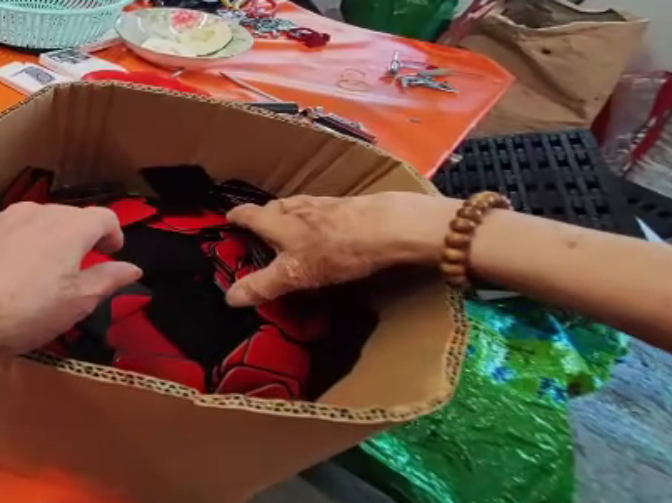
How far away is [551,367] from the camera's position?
1143mm

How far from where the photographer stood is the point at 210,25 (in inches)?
29.88

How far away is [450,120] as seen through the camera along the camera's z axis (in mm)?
895

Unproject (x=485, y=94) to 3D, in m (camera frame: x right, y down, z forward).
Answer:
(0.230, -0.331, 0.996)

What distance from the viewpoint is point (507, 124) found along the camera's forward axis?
1832mm

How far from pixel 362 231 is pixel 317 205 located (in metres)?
0.042

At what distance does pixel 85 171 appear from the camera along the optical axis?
1.377 ft

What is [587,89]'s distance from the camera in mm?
1769

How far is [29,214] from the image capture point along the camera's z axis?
7.76 inches

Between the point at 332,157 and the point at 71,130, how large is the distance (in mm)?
186

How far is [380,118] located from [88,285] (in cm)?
69.2

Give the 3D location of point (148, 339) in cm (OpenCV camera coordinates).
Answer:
(-9.9, 7.2, 31.8)

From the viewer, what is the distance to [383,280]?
347mm

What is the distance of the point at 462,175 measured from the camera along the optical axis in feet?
4.292

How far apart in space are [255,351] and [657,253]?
0.180m

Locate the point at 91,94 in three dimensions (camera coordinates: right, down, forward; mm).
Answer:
(-146, -133, 321)
